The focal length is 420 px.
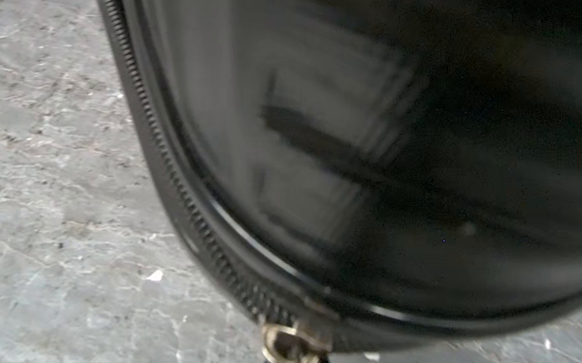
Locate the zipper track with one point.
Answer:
(167, 164)

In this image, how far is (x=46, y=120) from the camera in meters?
0.22

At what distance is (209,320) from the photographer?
19.1cm

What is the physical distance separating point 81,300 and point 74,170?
0.195ft

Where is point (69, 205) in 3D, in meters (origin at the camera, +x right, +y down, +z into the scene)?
(-0.104, 0.009, 0.207)

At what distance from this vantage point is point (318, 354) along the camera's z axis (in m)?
0.09

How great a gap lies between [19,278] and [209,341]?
0.09m

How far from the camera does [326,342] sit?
97 millimetres

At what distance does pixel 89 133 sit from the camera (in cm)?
22.2

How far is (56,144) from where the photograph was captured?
218mm

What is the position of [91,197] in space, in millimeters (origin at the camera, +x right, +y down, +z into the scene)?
(-95, 6, 209)

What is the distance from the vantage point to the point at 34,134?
8.67 inches

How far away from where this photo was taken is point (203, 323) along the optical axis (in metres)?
0.19

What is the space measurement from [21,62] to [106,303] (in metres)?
0.14
